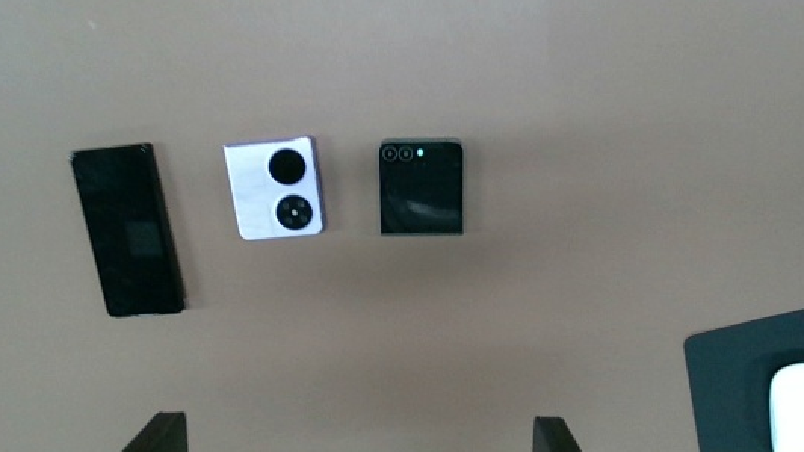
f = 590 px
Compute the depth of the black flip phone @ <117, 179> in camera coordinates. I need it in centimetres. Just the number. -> 50.3
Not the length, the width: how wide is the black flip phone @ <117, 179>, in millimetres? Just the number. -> 72
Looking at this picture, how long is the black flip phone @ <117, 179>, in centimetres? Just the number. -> 15.4
